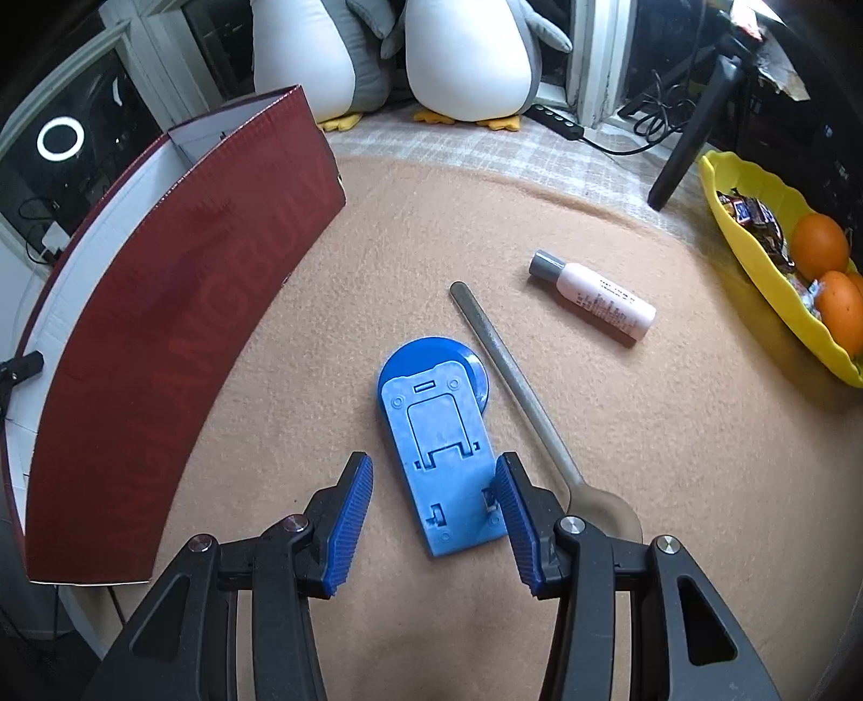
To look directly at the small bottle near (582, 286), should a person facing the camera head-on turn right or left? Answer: left
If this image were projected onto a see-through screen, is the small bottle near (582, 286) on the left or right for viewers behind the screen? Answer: left
